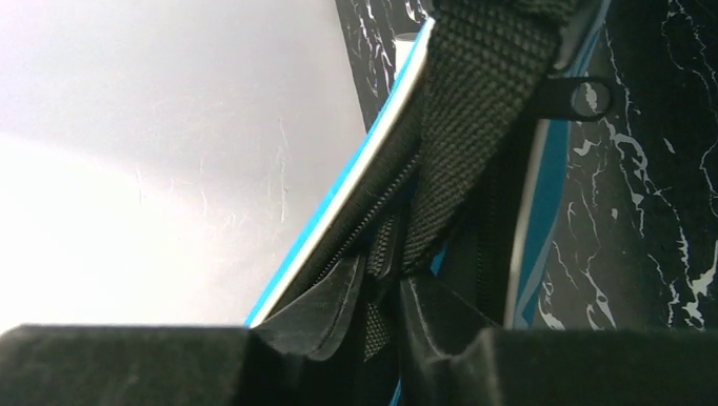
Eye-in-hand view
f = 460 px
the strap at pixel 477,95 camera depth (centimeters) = 9.7
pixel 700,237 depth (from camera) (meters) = 0.235
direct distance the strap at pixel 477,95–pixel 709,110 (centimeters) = 19.6
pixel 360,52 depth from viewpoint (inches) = 25.5
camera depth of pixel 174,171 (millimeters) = 658
